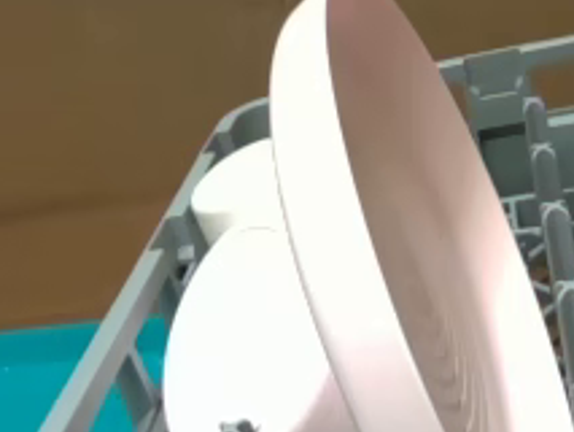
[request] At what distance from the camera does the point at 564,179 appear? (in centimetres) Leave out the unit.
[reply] 48
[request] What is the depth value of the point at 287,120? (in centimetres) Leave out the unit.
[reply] 19
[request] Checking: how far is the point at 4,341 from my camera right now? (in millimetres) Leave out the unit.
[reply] 517
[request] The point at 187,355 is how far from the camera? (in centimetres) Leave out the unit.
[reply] 31
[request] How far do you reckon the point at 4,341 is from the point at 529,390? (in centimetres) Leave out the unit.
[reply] 33
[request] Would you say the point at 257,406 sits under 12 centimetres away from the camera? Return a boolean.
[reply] false
